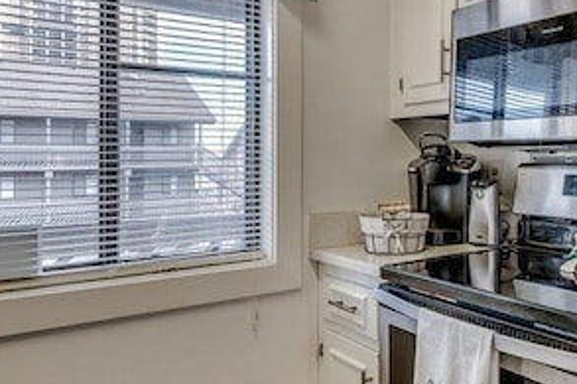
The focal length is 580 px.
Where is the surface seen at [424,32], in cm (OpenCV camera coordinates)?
(50, -58, 205)

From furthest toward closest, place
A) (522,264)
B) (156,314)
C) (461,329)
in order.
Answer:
(156,314) > (522,264) > (461,329)

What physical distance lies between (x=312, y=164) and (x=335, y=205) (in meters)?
0.18

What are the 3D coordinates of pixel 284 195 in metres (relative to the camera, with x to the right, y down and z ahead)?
(0.00, 0.01, 2.07)

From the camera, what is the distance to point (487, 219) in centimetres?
199

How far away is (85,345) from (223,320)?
39 cm

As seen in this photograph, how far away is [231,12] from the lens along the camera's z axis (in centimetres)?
200

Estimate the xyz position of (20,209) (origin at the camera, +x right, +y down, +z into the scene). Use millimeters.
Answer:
(-688, 40, 1758)

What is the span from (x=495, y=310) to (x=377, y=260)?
1.94ft

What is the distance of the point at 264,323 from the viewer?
81.4 inches

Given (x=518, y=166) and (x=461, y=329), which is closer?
(x=461, y=329)

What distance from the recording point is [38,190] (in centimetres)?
177

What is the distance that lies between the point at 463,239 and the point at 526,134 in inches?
24.3

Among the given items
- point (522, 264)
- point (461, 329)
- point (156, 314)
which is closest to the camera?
point (461, 329)

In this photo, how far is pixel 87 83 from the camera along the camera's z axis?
182 cm

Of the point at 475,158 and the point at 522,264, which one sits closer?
the point at 522,264

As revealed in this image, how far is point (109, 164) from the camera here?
186cm

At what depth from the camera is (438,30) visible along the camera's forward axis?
198 cm

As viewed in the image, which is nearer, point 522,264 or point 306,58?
point 522,264

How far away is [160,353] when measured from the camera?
192 cm

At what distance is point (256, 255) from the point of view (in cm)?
208

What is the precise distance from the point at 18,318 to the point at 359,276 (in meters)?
0.92

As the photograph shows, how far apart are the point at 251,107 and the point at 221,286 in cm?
60
